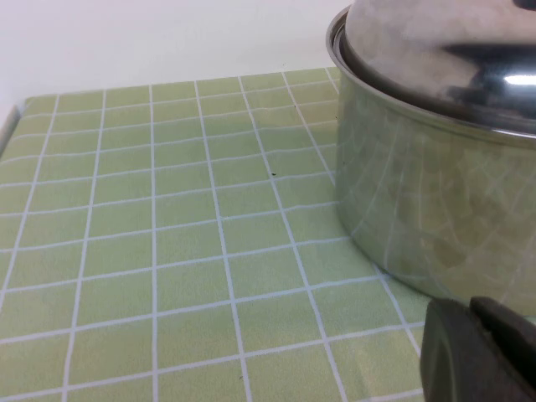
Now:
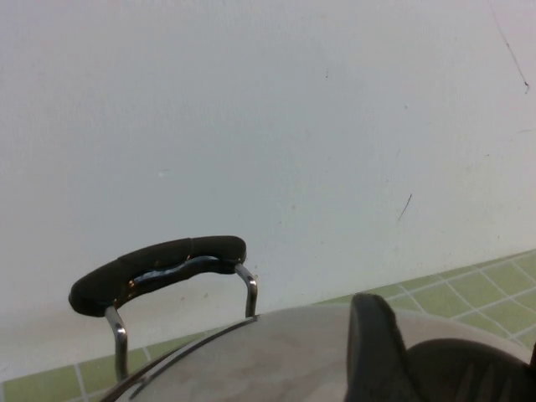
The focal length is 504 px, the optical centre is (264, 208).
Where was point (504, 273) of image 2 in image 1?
out of view
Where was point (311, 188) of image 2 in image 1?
out of view
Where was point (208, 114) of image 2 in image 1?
out of view
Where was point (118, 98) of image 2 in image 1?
out of view
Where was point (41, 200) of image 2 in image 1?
out of view
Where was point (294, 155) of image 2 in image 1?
out of view
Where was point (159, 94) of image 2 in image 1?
out of view
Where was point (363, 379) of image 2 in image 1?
on the gripper
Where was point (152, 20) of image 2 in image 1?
out of view
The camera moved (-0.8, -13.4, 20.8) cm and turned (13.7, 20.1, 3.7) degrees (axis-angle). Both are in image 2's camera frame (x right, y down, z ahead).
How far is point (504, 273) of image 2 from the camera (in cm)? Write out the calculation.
In image 1: out of view, so can't triangulate
Estimated depth ≈ 57.2 cm
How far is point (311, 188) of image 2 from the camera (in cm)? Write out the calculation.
In image 1: out of view, so can't triangulate
Estimated depth ≈ 40.0 cm
